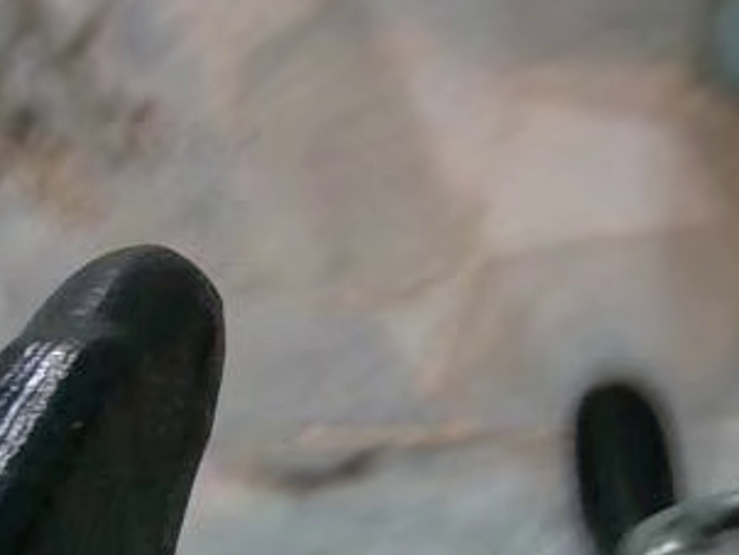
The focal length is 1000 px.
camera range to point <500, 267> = 67 centimeters.
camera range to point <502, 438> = 66 centimeters.
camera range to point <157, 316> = 9 centimeters.
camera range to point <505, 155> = 67 centimeters.
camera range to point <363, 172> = 68 centimeters.
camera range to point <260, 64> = 69 centimeters.
